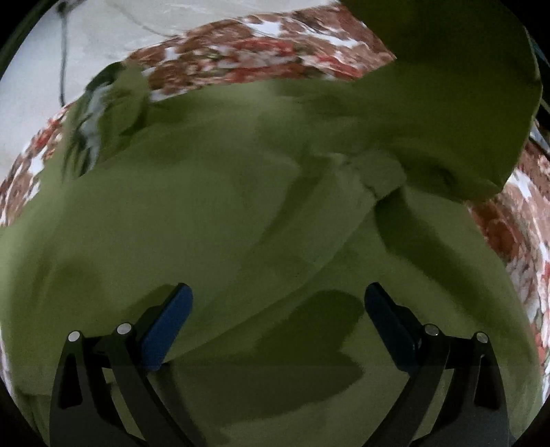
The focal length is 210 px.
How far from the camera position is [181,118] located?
8.47 inches

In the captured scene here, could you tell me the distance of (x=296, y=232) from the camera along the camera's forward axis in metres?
0.136

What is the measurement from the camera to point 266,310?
111 mm

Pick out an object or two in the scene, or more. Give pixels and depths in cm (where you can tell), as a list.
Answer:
- floral bedspread (261, 55): 35.5 cm
- large olive-green garment (213, 213): 14.7 cm
- black cord (63, 52)
- cloth (447, 69)

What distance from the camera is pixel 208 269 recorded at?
0.126 meters

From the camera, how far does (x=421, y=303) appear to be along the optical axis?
0.108 m

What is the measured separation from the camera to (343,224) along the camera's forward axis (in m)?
0.138

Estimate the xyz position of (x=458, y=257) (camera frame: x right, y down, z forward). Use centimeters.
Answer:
(13.4, 2.3, 11.4)

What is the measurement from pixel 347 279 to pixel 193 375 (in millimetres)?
109

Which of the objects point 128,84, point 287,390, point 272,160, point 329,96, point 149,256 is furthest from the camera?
point 128,84

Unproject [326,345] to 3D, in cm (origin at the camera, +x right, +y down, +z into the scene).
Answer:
(2.6, 6.5, 10.0)

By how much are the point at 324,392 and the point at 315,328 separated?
0.128 ft

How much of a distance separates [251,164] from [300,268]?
0.096 metres

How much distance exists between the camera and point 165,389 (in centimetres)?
8.5

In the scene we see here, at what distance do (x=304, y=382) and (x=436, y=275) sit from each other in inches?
4.42

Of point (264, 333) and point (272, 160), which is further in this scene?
point (272, 160)

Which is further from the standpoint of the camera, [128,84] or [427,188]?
[128,84]

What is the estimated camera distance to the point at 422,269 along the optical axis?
0.394 ft
